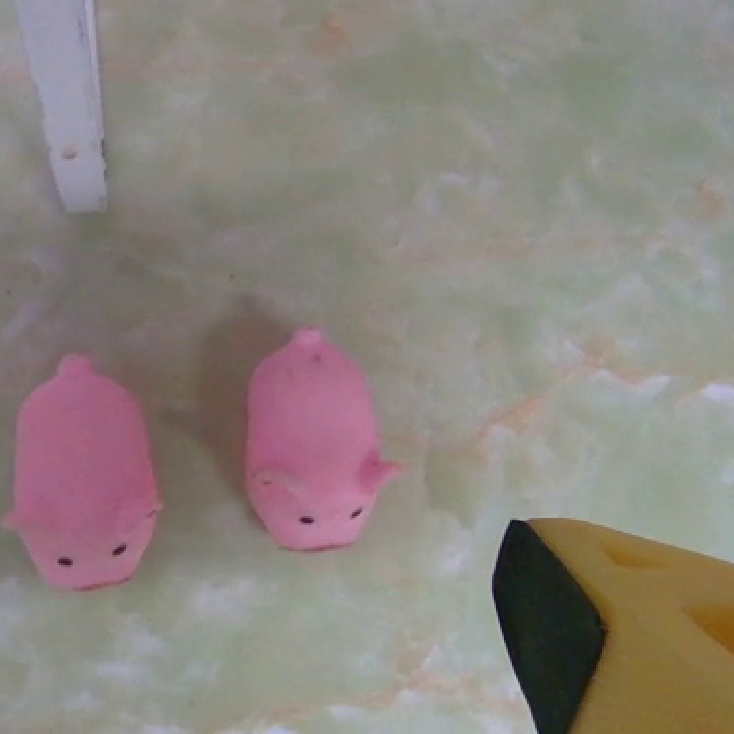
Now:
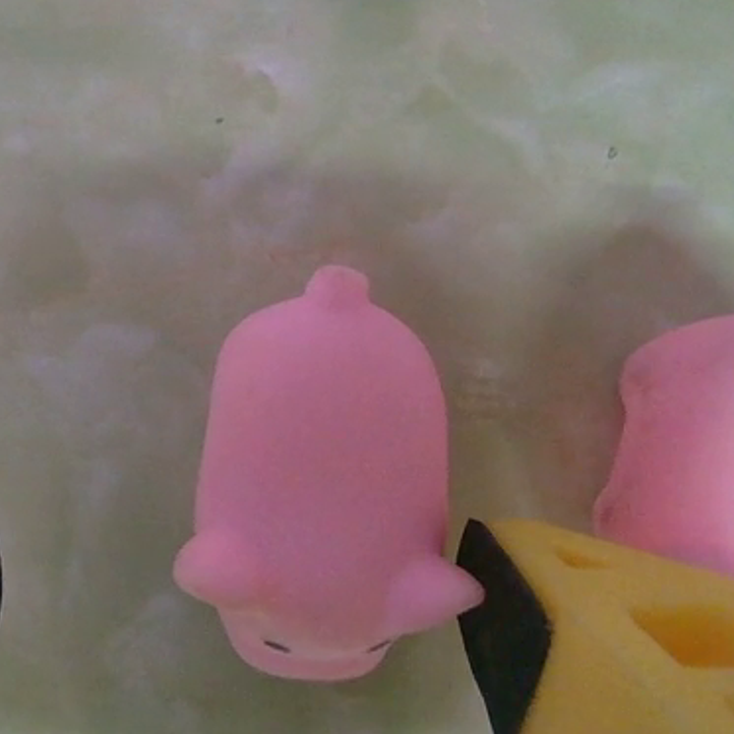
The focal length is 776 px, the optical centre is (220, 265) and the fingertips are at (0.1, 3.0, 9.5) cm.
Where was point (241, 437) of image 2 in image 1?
[31, 454]
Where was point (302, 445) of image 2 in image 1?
[62, 450]
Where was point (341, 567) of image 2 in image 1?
[90, 507]
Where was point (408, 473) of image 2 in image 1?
[120, 454]
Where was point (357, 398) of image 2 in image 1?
[88, 420]
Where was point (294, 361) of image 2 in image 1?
[53, 408]
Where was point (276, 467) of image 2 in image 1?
[51, 464]
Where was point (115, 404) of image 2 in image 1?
out of view
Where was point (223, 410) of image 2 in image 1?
[21, 446]
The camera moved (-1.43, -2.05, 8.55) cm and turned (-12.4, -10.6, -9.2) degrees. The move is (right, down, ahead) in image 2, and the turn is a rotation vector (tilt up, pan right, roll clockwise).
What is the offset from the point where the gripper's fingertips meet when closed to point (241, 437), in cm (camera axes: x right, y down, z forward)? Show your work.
In image 1: (31, 454)
Lens distortion: small
With the camera's turn undone = (31, 454) rotated by (12.4, 10.6, 9.2) degrees = (168, 260)
Parallax in y = 260 - 437 = -177 px
Pixels from centre = 260 - 265 = -5 px
Depth = (focal length * move down - pixels from centre * move ahead) / parallax = (776 * (-2.05) - (-5) * 8.55) / (-177) = (-1590.8 - (-42.75)) / (-177) = -1548.05 / (-177) = 8.7 cm
Right of the camera = (x - centre x) * depth / focal length = (241 - 220) * 8.7 / 776 = 0.2 cm
Down from the camera = (y - centre y) * depth / focal length = (437 - 265) * 8.7 / 776 = 1.9 cm
From the fingertips = (right, down, depth) - fingertips = (0.2, 1.9, 8.7) - (0.1, 3.0, 9.5) = (0.1, -1.1, -0.8) cm
Is that point where the fingertips would close? maybe
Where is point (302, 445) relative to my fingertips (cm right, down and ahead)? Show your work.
In image 1: (62, 450)
Lens distortion: small
With the camera's turn undone = (62, 450) rotated by (12.4, 10.6, 9.2) degrees = (197, 262)
Parallax in y = 262 - 445 = -183 px
Pixels from centre = 262 - 265 = -3 px
Depth = (focal length * move down - pixels from centre * move ahead) / parallax = (776 * (-2.05) - (-3) * 8.55) / (-183) = (-1590.8 - (-25.65)) / (-183) = -1565.15 / (-183) = 8.6 cm
Right of the camera = (x - centre x) * depth / focal length = (302 - 220) * 8.6 / 776 = 0.9 cm
Down from the camera = (y - centre y) * depth / focal length = (445 - 265) * 8.6 / 776 = 2.0 cm
From the fingertips = (right, down, depth) - fingertips = (0.9, 2.0, 8.6) - (0.1, 3.0, 9.5) = (0.8, -1.0, -0.9) cm
Is that point where the fingertips would close? maybe
